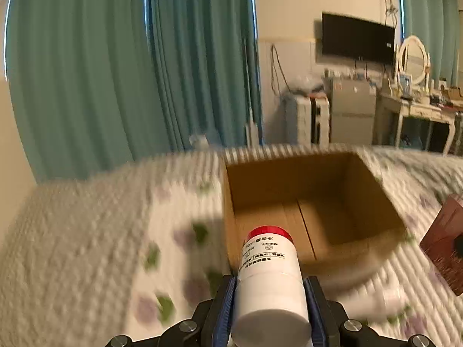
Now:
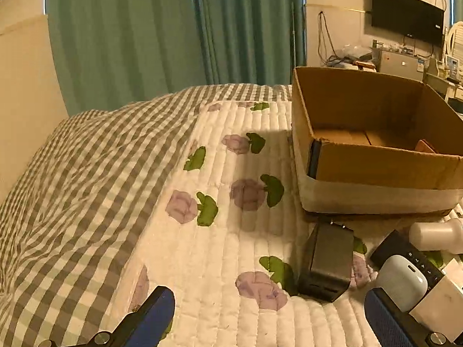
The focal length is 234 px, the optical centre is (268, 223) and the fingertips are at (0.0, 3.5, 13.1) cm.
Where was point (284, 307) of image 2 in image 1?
out of view
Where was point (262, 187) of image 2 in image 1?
[206, 279]
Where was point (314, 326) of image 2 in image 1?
out of view
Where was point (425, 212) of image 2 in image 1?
[347, 284]
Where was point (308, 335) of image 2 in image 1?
out of view
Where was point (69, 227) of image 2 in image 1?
[69, 338]
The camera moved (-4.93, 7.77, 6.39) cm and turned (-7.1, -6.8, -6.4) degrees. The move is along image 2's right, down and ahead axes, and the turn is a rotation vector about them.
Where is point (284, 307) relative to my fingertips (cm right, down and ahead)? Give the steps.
Same point in image 1: out of view, so can't triangulate
Estimated depth ≈ 18.1 cm
Right of the camera ≈ 1.3 cm
Down from the camera ≈ 6.8 cm
From the fingertips = (right, down, depth) - fingertips = (1.3, 6.8, 18.1) - (0.0, 3.5, 13.1) = (1.3, 3.3, 5.0) cm
Between the fingers? no
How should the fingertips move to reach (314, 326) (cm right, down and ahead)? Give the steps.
Same point in image 1: out of view, so can't triangulate
Estimated depth ≈ 17.3 cm
Right of the camera ≈ 3.8 cm
Down from the camera ≈ 8.4 cm
From the fingertips = (right, down, depth) - fingertips = (3.8, 8.4, 17.3) - (0.0, 3.5, 13.1) = (3.8, 4.9, 4.2) cm
Between the fingers? no
